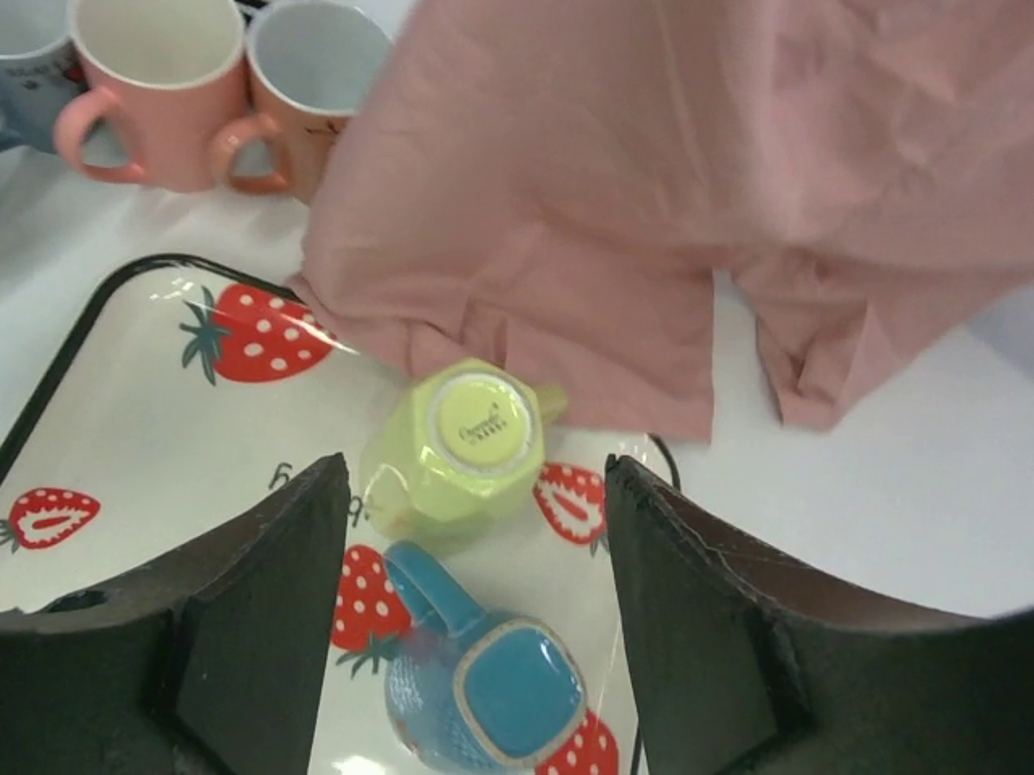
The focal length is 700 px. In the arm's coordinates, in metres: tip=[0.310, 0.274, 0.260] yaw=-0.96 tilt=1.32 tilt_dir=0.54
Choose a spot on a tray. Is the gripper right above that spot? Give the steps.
Tray: pixel (165, 431)
Where the gripper would land: (359, 605)
Gap right in the picture ≈ -0.109 m
Gap up in the picture ≈ 0.085 m
Picture right, in the arm's axes = (cos(yaw), sin(yaw)) = (cos(-0.96), sin(-0.96)) = (0.574, -0.819)
Picture up, in the arm's axes = (-sin(yaw), cos(yaw)) = (0.819, 0.574)
Move = gap right × picture right + gap up × picture up = -0.109 × (0.574, -0.819) + 0.085 × (0.819, 0.574) = (0.007, 0.138) m
Target = tip + move = (0.310, 0.274) + (0.007, 0.138) = (0.317, 0.412) m
Distance to move = √(0.007² + 0.138²) = 0.138 m
Lined up (within 0.02 m)? 0.138 ≥ 0.02, so no
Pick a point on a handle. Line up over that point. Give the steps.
Handle: pixel (94, 105)
Where the gripper would land: (359, 605)
Gap right in the picture ≈ -0.154 m
Gap up in the picture ≈ 0.215 m
Picture right, in the arm's axes = (cos(yaw), sin(yaw)) = (cos(-0.96), sin(-0.96)) = (0.574, -0.819)
Picture up, in the arm's axes = (-sin(yaw), cos(yaw)) = (0.819, 0.574)
Move = gap right × picture right + gap up × picture up = -0.154 × (0.574, -0.819) + 0.215 × (0.819, 0.574) = (0.088, 0.250) m
Target = tip + move = (0.310, 0.274) + (0.088, 0.250) = (0.398, 0.524) m
Distance to move = √(0.088² + 0.250²) = 0.265 m
Already lined up (within 0.02 m)? 0.265 ≥ 0.02, so no
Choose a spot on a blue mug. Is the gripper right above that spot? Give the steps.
Blue mug: pixel (483, 677)
Where the gripper would land: (359, 605)
Gap right in the picture ≈ 0.040 m
Gap up in the picture ≈ -0.038 m
Picture right, in the arm's axes = (cos(yaw), sin(yaw)) = (cos(-0.96), sin(-0.96)) = (0.574, -0.819)
Picture up, in the arm's axes = (-sin(yaw), cos(yaw)) = (0.819, 0.574)
Move = gap right × picture right + gap up × picture up = 0.040 × (0.574, -0.819) + (-0.038) × (0.819, 0.574) = (-0.008, -0.055) m
Target = tip + move = (0.310, 0.274) + (-0.008, -0.055) = (0.302, 0.219) m
Distance to move = √((-0.008)² + (-0.055)²) = 0.056 m
Lined up (within 0.02 m)? 0.056 ≥ 0.02, so no
